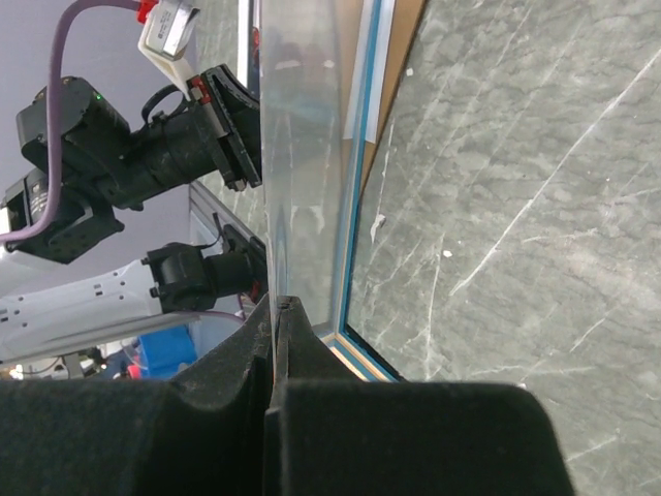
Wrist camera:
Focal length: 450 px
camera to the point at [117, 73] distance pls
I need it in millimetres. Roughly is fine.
Depth: 701 mm.
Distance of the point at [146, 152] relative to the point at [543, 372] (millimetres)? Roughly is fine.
Estimated: 335 mm.
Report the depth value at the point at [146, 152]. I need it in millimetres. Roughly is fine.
The depth is 359 mm.
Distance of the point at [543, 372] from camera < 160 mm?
no
